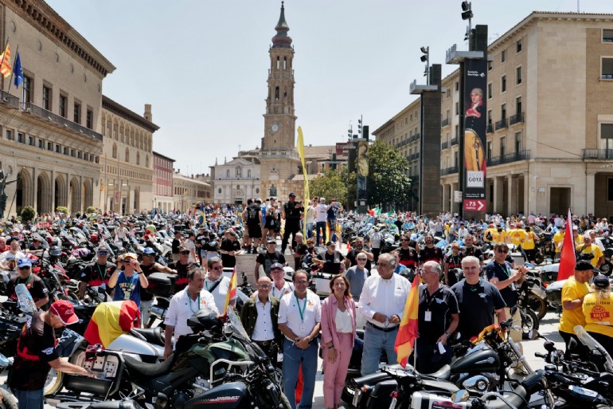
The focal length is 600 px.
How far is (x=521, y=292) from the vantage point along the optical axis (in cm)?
1143

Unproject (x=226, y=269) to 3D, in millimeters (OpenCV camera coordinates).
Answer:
(-1597, 1287, 11945)

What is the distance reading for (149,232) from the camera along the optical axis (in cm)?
2077

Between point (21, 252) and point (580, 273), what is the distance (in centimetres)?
1171

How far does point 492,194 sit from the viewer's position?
55.9 meters

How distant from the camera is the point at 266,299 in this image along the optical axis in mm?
7137

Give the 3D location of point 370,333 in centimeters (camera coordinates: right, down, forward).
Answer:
(74, 150, 695)

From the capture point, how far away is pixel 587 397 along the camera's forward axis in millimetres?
5145

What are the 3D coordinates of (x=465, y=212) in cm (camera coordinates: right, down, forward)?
(766, 38, 2886)

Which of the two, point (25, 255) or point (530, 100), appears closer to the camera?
point (25, 255)

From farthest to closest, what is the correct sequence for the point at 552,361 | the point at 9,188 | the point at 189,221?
the point at 9,188 > the point at 189,221 > the point at 552,361

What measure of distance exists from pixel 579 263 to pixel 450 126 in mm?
59512

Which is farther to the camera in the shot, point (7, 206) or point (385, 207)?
point (385, 207)

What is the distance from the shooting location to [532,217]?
33.7 m

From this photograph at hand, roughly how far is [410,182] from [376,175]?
8652 millimetres

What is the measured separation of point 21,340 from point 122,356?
3.66 ft

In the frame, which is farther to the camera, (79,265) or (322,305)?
(79,265)

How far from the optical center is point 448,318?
6.85 m

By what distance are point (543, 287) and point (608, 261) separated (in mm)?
6667

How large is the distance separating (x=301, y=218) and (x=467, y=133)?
43.5 feet

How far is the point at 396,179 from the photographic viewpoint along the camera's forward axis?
66375mm

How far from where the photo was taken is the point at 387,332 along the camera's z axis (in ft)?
22.6

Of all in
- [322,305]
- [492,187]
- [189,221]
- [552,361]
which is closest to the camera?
[552,361]
